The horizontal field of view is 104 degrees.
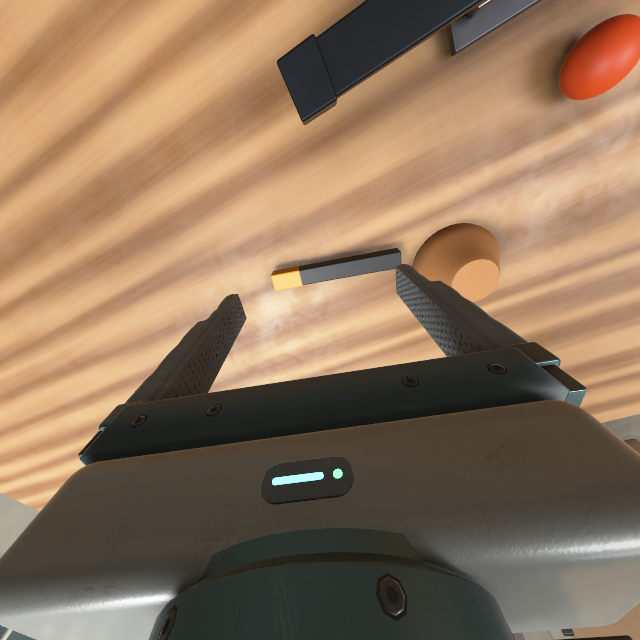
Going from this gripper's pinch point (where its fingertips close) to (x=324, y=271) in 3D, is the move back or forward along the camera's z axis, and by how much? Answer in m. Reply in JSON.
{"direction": "forward", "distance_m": 0.116}

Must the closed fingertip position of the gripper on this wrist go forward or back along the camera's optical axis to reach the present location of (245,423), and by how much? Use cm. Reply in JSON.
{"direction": "back", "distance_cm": 13.9}

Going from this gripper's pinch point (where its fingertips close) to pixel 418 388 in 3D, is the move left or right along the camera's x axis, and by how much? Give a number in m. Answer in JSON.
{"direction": "right", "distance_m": 0.029}

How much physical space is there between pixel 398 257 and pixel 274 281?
0.162 m

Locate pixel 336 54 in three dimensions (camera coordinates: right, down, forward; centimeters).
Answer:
(1.1, -18.1, 17.0)

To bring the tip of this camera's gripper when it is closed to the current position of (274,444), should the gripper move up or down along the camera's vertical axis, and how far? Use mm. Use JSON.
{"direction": "down", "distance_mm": 52}

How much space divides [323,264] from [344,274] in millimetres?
30

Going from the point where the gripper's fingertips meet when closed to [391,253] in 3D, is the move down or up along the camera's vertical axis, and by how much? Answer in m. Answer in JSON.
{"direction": "up", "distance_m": 0.061}

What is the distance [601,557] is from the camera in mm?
38

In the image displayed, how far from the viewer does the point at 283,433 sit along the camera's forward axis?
65 mm

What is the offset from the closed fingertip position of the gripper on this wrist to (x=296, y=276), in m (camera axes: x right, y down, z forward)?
(-0.029, -0.035, 0.119)

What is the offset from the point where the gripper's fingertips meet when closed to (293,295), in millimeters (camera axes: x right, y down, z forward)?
(-37, -13, 156)

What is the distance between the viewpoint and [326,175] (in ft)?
0.942

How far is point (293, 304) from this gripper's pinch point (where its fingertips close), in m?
0.168

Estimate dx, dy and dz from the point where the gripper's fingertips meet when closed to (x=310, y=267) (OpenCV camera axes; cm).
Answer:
(-1.0, -4.6, 11.5)

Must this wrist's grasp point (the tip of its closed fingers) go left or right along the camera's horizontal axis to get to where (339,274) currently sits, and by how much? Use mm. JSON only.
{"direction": "right", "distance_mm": 27}

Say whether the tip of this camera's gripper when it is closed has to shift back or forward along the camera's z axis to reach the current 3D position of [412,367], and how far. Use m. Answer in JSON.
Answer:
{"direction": "back", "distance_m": 0.131}

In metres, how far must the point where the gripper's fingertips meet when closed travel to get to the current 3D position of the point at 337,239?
0.144

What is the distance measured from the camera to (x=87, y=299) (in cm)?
37.4

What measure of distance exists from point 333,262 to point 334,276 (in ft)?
0.059
